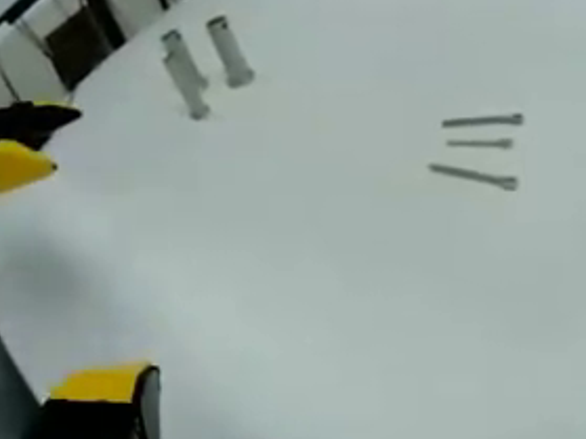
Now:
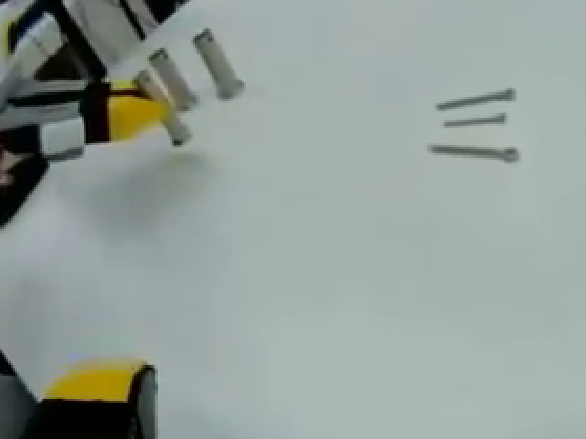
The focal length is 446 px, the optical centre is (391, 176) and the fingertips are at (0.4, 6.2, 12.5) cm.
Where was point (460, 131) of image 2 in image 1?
[462, 152]
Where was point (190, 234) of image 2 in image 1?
[188, 221]
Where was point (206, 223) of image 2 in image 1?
[205, 212]
